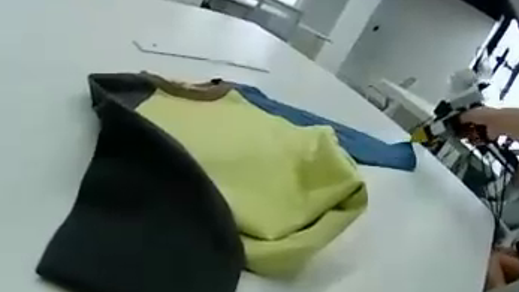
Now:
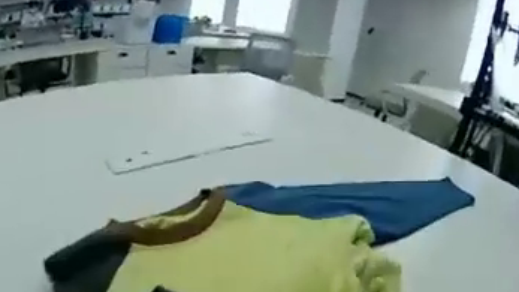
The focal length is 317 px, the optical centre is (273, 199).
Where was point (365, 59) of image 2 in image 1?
[361, 52]
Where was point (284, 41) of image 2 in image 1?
[293, 11]
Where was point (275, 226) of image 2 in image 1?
[267, 117]
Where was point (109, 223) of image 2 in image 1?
[141, 72]
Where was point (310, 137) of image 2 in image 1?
[300, 81]
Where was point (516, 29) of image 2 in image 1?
[511, 66]
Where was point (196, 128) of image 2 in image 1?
[209, 44]
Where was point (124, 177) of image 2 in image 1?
[150, 55]
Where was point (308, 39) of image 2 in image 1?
[315, 17]
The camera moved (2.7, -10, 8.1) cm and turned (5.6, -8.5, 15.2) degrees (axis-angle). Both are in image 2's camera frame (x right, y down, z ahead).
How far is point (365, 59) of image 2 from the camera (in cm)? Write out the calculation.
Match in image 1: (361, 52)
Lens distortion: too large to triangulate
Depth by eye ≈ 485.8 cm
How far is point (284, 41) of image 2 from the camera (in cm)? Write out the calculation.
Match in image 1: (293, 11)
Lens distortion: too large to triangulate
Depth by eye ≈ 265.6 cm
